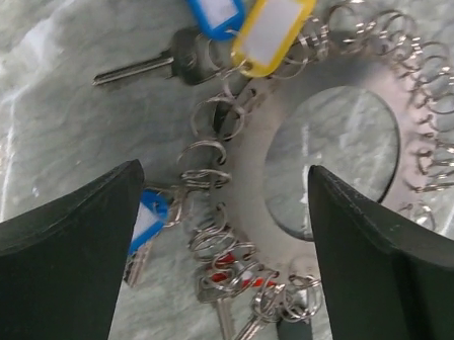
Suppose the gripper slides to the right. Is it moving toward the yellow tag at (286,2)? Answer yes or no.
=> Yes.
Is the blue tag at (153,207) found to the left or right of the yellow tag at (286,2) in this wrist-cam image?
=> Left.
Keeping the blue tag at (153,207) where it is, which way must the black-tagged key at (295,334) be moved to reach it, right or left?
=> Left.
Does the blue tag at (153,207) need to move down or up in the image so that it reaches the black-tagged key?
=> Down.
